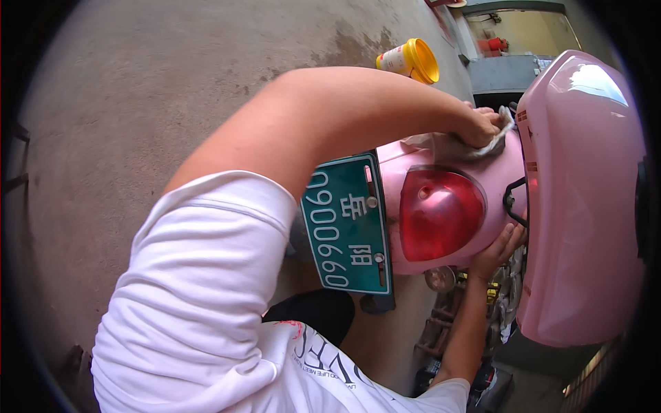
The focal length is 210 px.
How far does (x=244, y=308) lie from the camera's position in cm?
8.1

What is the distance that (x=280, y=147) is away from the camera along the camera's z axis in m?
0.100

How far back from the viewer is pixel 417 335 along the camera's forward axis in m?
1.678

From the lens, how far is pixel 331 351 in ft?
0.815

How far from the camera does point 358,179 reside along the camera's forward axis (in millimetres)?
264

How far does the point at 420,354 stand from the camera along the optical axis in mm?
1903
